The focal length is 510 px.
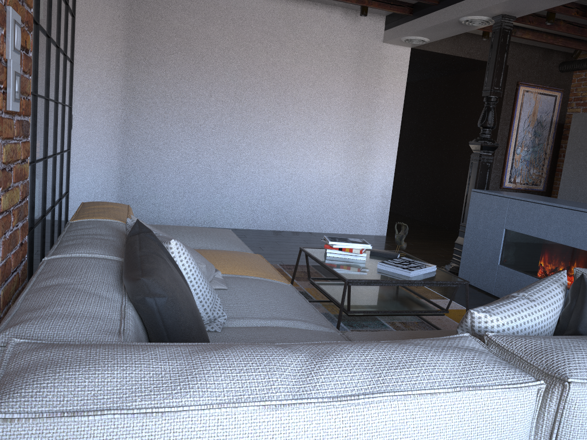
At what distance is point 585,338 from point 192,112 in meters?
5.07

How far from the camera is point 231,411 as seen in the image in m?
0.83

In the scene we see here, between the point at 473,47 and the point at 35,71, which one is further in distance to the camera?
the point at 473,47

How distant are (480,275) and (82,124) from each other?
426 cm

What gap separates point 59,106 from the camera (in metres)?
3.80

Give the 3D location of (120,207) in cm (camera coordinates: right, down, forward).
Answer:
(-94, -9, 274)

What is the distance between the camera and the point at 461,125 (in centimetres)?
779

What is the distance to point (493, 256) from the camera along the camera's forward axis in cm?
421

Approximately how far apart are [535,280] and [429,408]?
3.22 meters

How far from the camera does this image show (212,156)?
19.3 ft

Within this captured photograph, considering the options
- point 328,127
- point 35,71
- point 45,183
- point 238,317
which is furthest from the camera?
point 328,127

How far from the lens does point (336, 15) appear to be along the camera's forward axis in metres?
6.03

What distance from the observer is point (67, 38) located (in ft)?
13.3

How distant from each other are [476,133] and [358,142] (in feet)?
7.04

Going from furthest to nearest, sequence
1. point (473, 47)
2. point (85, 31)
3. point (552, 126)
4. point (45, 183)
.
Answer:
point (552, 126), point (473, 47), point (85, 31), point (45, 183)

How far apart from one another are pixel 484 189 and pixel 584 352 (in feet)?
11.8

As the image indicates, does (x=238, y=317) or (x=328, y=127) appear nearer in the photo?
(x=238, y=317)

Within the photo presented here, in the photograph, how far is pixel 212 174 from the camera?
19.4 feet

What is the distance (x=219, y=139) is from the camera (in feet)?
19.3

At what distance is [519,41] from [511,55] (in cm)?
20

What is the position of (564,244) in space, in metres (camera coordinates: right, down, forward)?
(1.88, 0.15, 3.53)

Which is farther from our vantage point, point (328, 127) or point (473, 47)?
point (473, 47)

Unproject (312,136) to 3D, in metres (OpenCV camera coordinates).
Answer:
(0.23, -1.07, 6.21)
